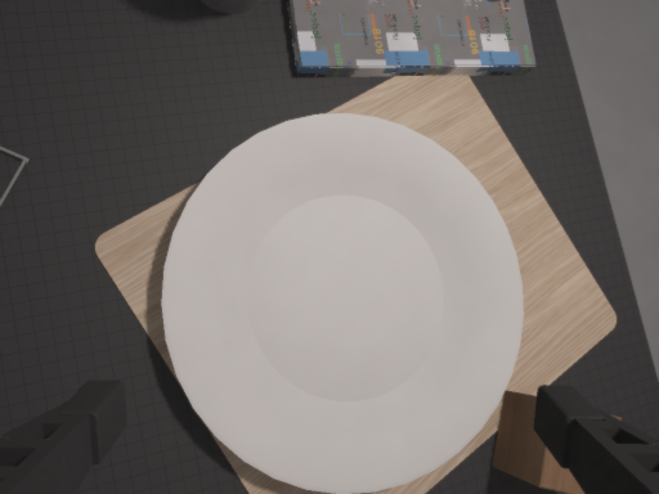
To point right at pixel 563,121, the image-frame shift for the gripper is up.
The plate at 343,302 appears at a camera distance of 363 mm.
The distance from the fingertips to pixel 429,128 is 308 mm.
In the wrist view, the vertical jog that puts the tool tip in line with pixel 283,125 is 79 mm up.
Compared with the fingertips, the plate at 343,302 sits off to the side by 11 mm to the right.
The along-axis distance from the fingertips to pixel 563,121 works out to 325 mm.
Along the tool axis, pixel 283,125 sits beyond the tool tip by 229 mm.
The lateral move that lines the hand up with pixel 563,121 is 199 mm to the right.
